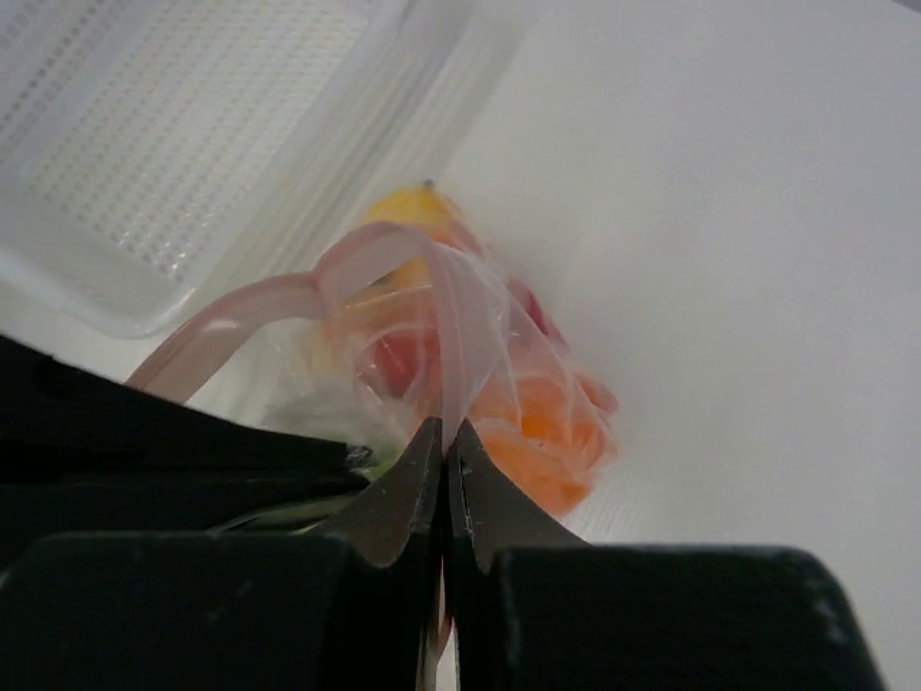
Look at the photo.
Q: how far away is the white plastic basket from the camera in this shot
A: roughly 45 centimetres
